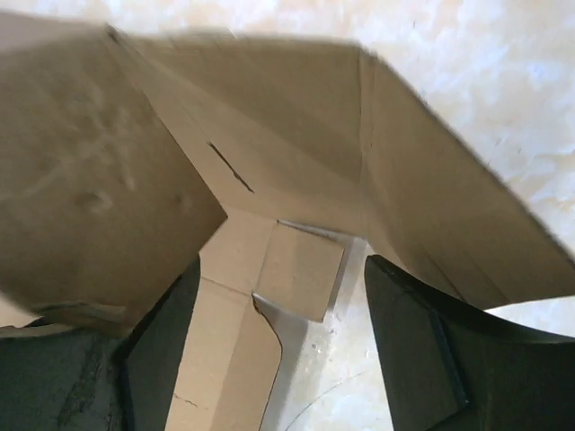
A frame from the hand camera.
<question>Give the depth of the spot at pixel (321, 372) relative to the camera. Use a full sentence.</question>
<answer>From the viewpoint of this photo, the spot at pixel (321, 372) is 24.3 centimetres away.</answer>
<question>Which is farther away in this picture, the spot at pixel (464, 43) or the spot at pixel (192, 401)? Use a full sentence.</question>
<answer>Of the spot at pixel (464, 43) and the spot at pixel (192, 401), the one farther from the camera is the spot at pixel (192, 401).</answer>
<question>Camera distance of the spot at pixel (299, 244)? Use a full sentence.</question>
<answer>From the viewpoint of this photo, the spot at pixel (299, 244) is 24.6 centimetres away.</answer>
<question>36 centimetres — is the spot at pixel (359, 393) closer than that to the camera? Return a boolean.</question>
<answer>True</answer>
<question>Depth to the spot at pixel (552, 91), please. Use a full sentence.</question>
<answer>The distance between the camera and the spot at pixel (552, 91) comes out to 21.3 centimetres.</answer>
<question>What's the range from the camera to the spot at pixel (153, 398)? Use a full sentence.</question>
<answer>The spot at pixel (153, 398) is at a depth of 10.0 centimetres.</answer>
